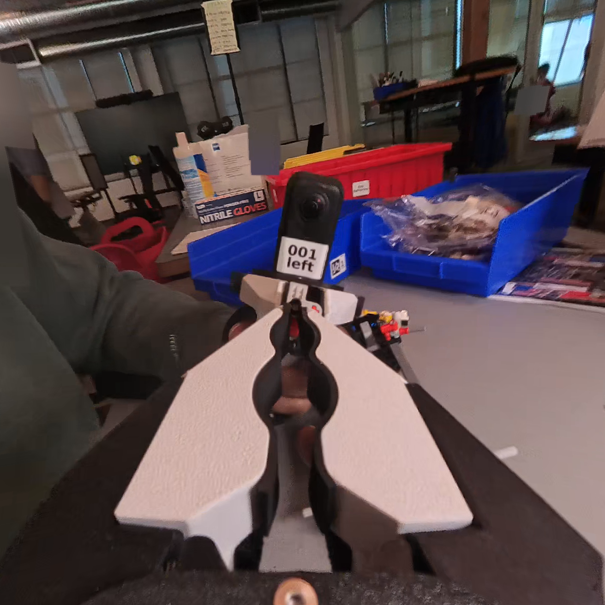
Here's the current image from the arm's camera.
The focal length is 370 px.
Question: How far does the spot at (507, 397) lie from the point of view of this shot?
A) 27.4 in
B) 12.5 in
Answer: B

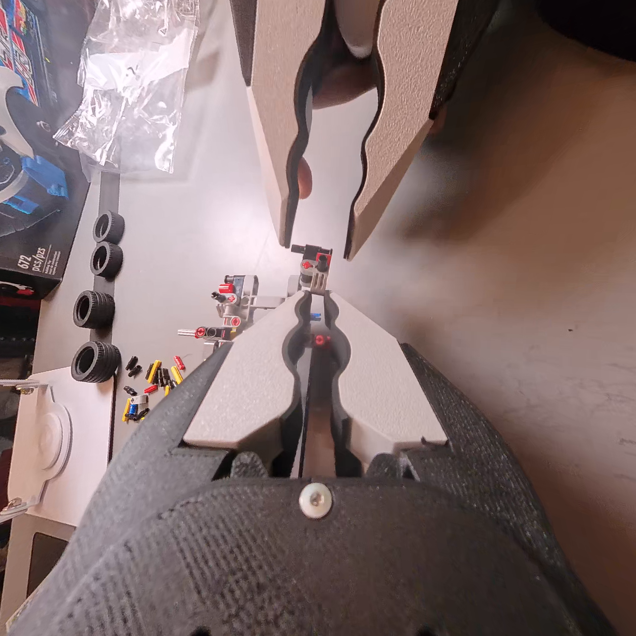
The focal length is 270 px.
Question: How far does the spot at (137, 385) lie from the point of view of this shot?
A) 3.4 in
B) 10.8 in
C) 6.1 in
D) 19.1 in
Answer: B

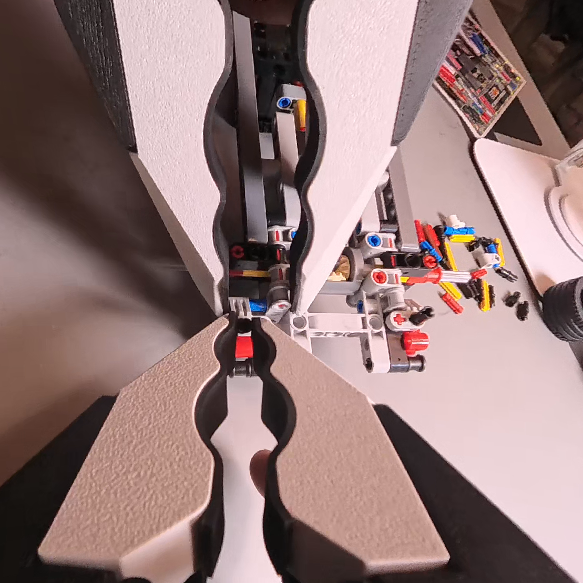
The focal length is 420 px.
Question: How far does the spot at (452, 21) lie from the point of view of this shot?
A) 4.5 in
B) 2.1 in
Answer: A

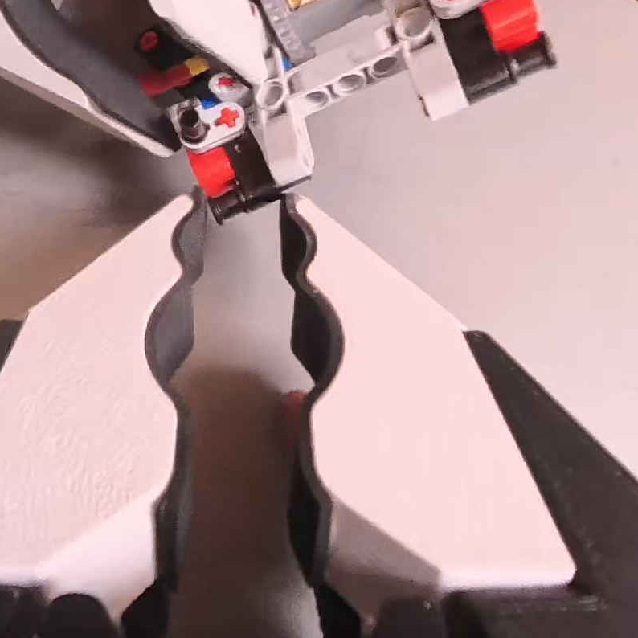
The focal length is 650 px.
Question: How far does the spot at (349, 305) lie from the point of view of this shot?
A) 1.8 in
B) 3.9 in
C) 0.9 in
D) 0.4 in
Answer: B

